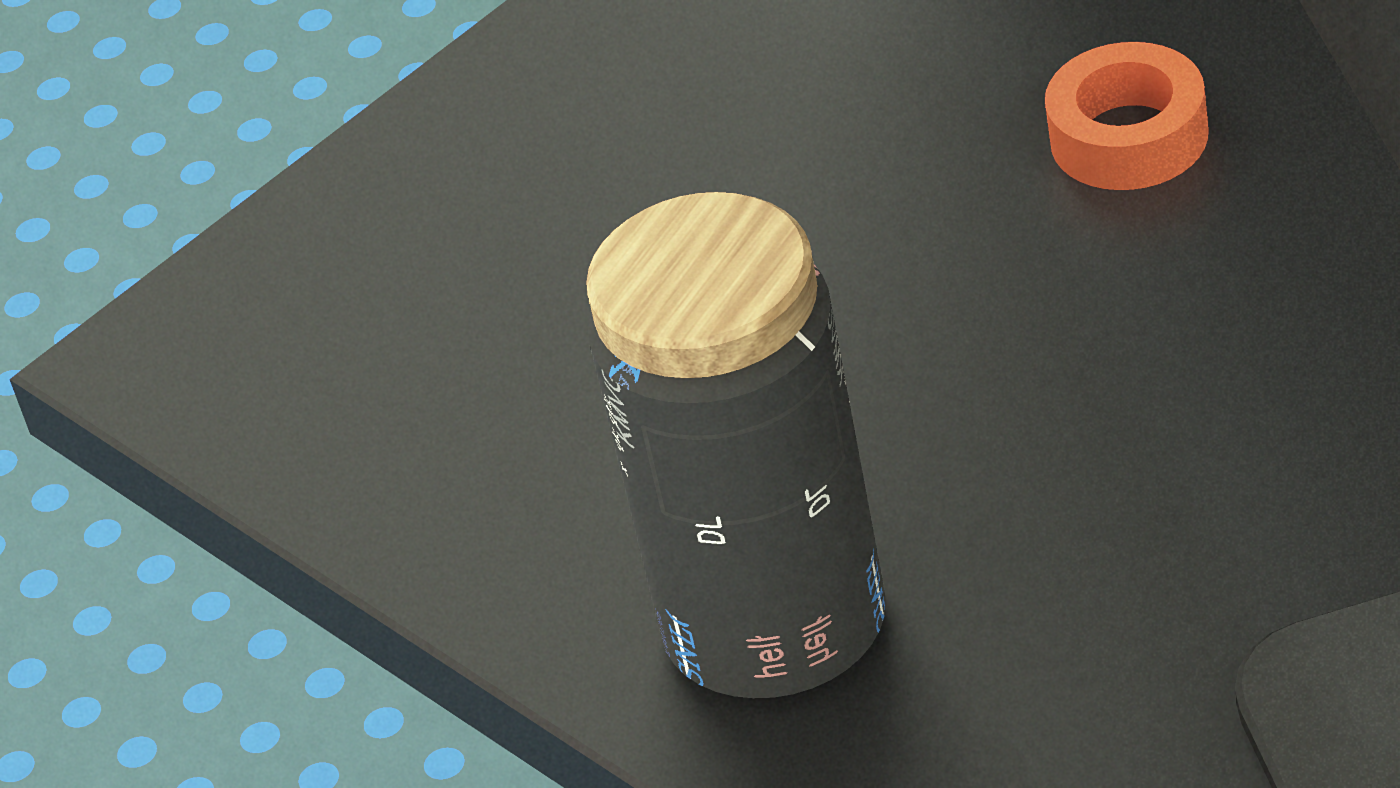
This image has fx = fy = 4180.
- depth of the jar at pixel (736, 443) (feet): 3.8
- the surface at (1060, 342) observed depth (feet): 4.3
- depth of the surface at (853, 134) (feet): 4.6
- the surface at (1060, 342) ↔ the jar at pixel (736, 443) distance (feet): 0.7
- the surface at (843, 326) depth from viewpoint (feet): 4.4
- the surface at (825, 295) distance from viewpoint (feet): 3.8
- the surface at (1396, 694) → the surface at (1161, 104) length (feet): 0.9
